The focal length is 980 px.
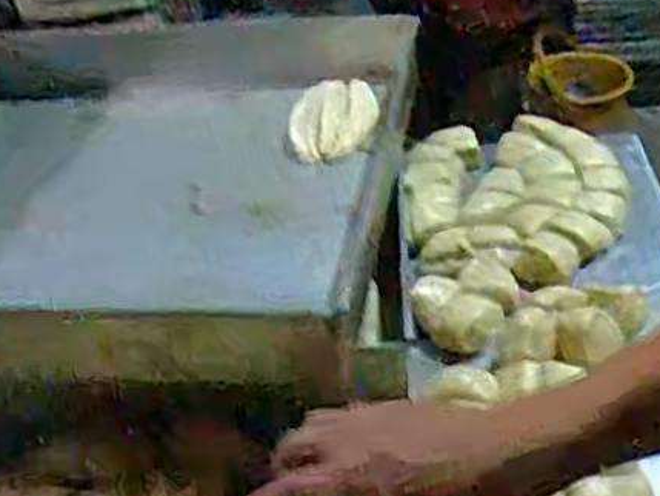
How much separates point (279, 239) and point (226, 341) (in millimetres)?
185

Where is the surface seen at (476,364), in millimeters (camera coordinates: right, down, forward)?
(102, 81, 683)

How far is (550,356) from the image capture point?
667 millimetres

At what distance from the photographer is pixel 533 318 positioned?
675 millimetres

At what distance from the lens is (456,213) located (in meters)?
0.806

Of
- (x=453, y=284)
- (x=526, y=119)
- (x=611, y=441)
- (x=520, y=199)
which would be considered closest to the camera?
(x=611, y=441)

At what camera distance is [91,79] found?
92.0cm

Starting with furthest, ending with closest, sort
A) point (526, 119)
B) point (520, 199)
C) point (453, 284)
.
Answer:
point (526, 119) → point (520, 199) → point (453, 284)

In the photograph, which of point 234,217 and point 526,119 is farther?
point 526,119

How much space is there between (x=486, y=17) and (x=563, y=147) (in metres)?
0.135

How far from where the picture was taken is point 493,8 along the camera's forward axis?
2.801 feet

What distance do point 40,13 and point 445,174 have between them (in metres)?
0.365

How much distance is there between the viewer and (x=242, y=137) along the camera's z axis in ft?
3.042

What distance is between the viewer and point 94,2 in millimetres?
809

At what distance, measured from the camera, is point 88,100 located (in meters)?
0.937

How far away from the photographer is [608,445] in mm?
462

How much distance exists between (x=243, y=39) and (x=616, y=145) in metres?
0.362

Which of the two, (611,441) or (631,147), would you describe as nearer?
(611,441)

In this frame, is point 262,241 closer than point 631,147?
Yes

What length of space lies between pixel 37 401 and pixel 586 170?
0.497 metres

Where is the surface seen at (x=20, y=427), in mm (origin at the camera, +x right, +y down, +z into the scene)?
(-189, 110, 617)

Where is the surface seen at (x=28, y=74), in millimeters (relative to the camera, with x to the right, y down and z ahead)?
(-273, -157, 907)

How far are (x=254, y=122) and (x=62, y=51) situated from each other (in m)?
0.179
